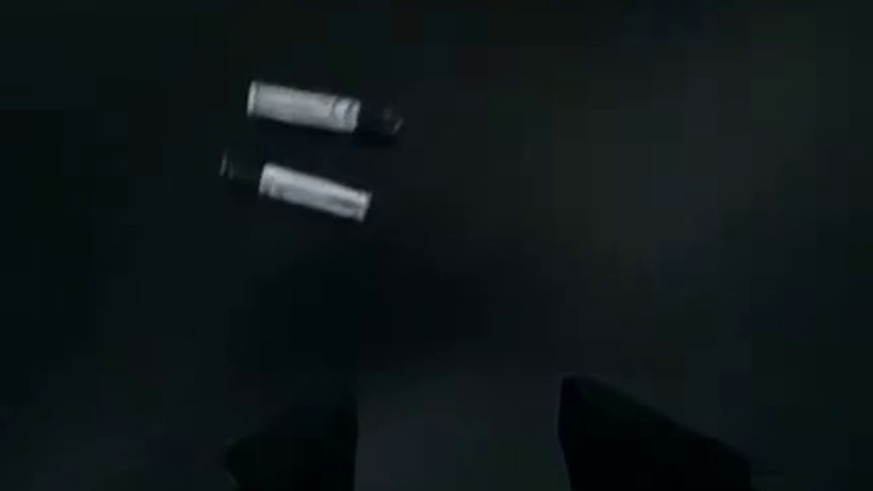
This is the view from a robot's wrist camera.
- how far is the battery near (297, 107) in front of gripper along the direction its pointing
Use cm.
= 9.5
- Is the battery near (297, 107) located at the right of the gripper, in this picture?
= no
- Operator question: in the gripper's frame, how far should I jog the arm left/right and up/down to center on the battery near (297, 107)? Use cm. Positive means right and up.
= -3.8, 4.0
